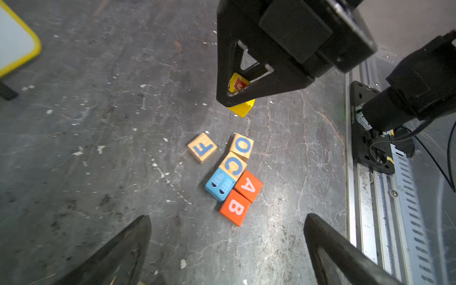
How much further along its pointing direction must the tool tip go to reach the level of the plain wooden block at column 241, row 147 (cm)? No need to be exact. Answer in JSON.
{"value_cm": 14}
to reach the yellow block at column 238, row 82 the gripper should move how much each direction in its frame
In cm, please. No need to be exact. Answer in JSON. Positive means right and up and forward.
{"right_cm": 1, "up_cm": 6, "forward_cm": 9}
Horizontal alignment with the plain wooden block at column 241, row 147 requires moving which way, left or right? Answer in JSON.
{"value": "right"}
